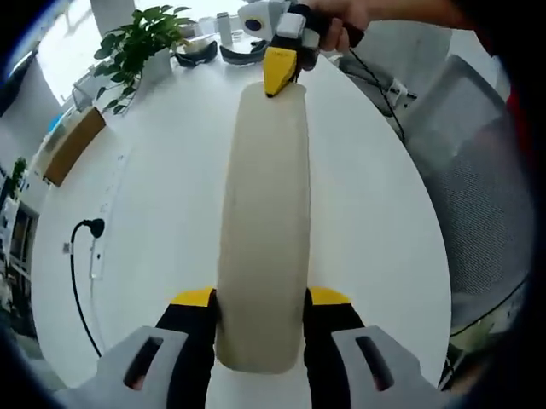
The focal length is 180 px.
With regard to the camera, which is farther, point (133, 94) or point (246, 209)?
point (133, 94)

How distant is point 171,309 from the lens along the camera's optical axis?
0.073 m

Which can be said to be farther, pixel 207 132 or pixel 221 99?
pixel 221 99

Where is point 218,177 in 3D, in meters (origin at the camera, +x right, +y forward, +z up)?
(-0.071, 0.251, 0.041)

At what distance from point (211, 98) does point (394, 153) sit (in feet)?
1.364

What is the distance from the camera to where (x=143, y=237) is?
21.2 centimetres

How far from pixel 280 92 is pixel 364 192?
181mm

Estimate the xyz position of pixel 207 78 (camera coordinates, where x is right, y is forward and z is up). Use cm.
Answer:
(-18.3, 42.5, 38.6)

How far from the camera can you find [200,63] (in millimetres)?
517

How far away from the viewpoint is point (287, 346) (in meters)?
0.084

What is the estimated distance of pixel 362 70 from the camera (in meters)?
1.020

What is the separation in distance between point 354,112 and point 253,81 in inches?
10.44

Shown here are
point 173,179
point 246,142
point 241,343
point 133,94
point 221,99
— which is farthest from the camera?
point 133,94

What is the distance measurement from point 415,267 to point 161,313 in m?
0.345

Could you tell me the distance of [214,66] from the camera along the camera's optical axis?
18.79 inches

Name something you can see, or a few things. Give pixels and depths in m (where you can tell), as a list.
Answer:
- cardboard box (72, 146)
- grey mesh chair (478, 170)
- long cream case lid (264, 222): 0.104 m
- potted plant (141, 47)
- white table (153, 195): 0.243 m

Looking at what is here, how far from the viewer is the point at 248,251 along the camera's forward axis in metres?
0.101

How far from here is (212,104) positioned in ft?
1.132
